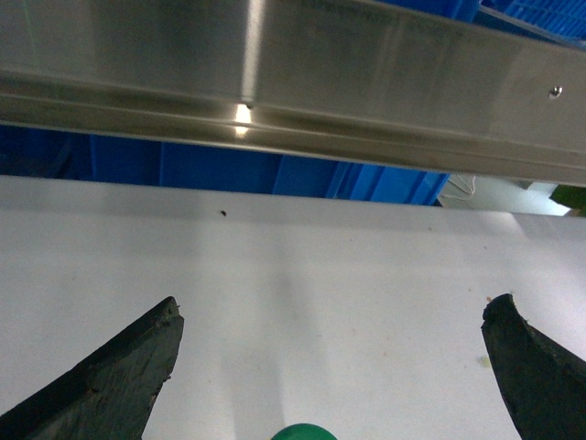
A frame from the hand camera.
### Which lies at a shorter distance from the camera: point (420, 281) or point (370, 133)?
point (370, 133)

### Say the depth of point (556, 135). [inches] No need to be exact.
11

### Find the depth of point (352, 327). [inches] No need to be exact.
10

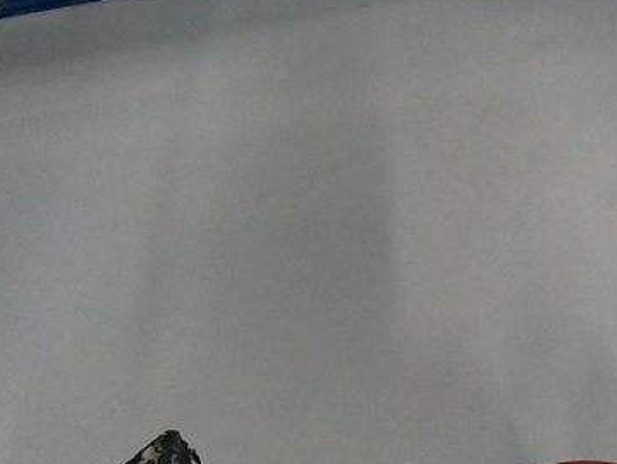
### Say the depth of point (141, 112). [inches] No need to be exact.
9

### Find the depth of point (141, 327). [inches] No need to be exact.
7

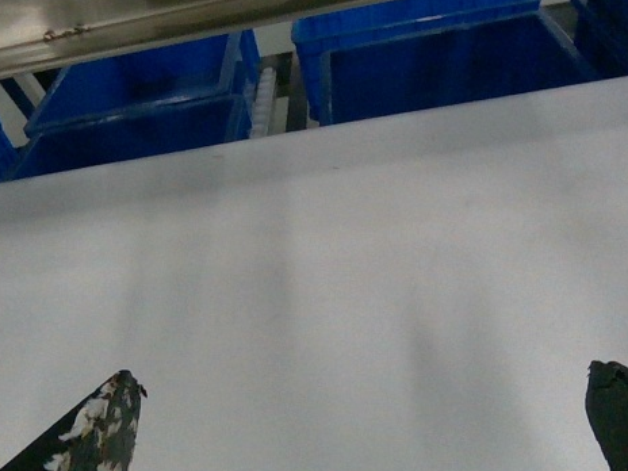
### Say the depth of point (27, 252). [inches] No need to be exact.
10

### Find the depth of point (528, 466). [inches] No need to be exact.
6

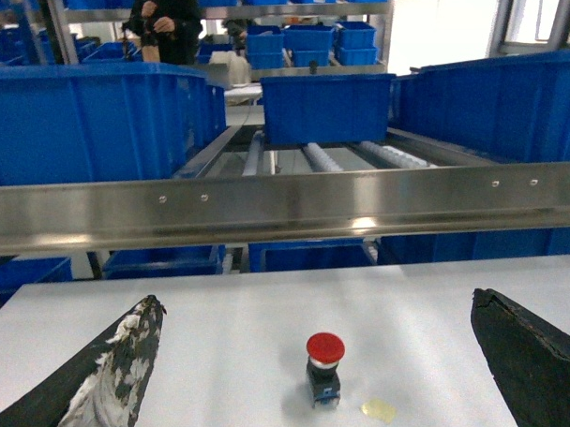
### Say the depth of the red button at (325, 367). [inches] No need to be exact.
14

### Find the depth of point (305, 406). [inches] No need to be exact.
16

